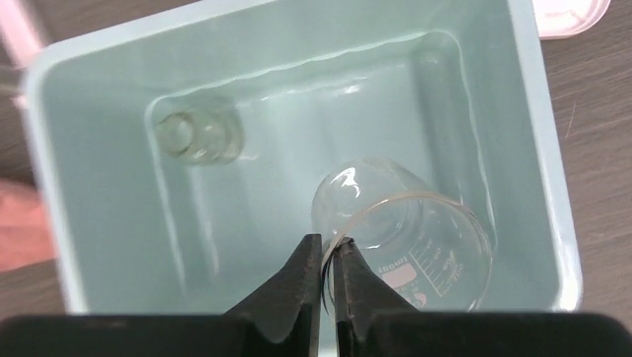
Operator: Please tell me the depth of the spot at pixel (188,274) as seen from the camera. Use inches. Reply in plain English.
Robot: The spot at pixel (188,274) is at a depth of 14.4 inches.
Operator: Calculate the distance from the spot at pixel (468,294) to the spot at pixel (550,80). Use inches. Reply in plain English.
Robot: As the crow flies, the spot at pixel (468,294) to the spot at pixel (550,80) is 8.7 inches.
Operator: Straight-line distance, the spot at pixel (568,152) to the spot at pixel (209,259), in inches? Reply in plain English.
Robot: The actual distance between the spot at pixel (568,152) and the spot at pixel (209,259) is close to 12.7 inches.
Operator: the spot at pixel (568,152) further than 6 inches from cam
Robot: yes
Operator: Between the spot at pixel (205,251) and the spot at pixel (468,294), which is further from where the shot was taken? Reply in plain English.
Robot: Of the pair the spot at pixel (468,294) and the spot at pixel (205,251), the one farther out is the spot at pixel (205,251).
